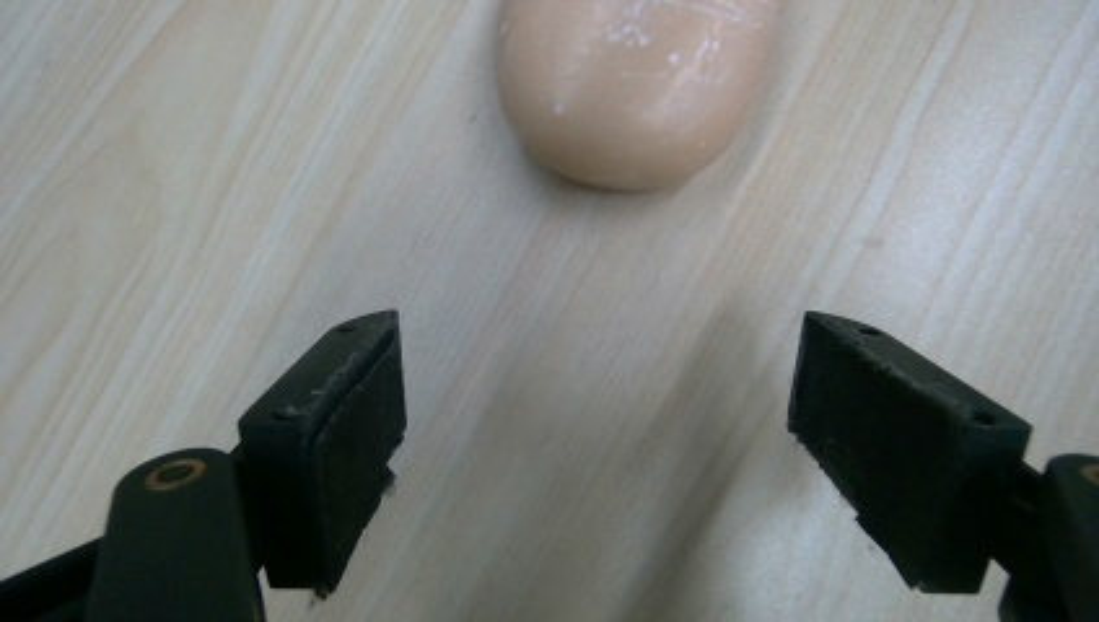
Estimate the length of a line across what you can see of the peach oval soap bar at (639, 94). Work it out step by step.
Real size: about 5.1 cm
Edge pixels: (501, 94), (752, 94)
Size in pixels = 752 - 501 = 251 px
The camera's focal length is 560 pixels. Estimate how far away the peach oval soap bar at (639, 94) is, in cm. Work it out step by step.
Distance = focal length * real size / size in pixels = 560 * 5.1 / 251 = 11.4 cm
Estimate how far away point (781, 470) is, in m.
0.12
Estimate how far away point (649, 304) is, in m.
0.13
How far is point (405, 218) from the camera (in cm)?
13.7
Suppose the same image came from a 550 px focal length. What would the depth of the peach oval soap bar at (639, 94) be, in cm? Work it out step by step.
Distance = focal length * real size / size in pixels = 550 * 5.1 / 251 = 11.2 cm
